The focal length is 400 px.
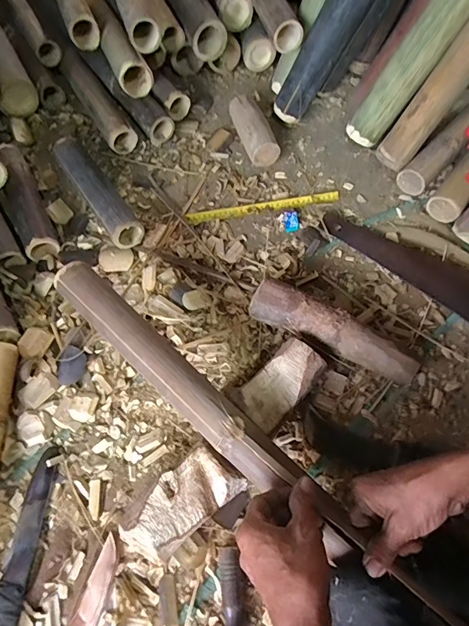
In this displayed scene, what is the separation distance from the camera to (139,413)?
0.582 metres

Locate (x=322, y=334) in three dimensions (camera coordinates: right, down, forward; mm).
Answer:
(125, 30, 573)

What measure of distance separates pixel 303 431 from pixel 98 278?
0.353 meters

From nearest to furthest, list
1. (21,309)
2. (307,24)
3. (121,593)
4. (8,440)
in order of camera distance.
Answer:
1. (121,593)
2. (8,440)
3. (21,309)
4. (307,24)

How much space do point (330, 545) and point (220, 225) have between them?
52.5cm

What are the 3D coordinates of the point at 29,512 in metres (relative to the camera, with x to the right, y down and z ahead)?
(-0.265, 0.257, 0.518)

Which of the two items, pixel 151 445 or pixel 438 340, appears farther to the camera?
pixel 438 340

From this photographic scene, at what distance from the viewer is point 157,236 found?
72.0 cm

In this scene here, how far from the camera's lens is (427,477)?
379 millimetres

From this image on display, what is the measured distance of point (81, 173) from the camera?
0.717m

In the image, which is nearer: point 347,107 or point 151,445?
point 151,445

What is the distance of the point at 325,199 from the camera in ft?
2.479

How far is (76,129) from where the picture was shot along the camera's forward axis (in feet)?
2.753

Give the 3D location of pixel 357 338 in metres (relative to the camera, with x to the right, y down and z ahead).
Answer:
(0.174, 0.037, 0.566)

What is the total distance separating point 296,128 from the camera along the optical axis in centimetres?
83.3

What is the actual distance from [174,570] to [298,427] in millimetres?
239

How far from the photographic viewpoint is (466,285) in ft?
2.136

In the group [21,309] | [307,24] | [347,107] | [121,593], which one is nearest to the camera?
[121,593]

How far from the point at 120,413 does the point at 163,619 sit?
10.03 inches

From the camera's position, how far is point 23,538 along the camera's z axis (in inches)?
19.81

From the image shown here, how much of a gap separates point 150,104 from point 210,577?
789 mm

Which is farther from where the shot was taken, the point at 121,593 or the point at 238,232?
the point at 238,232

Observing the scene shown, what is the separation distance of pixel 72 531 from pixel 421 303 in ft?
1.991
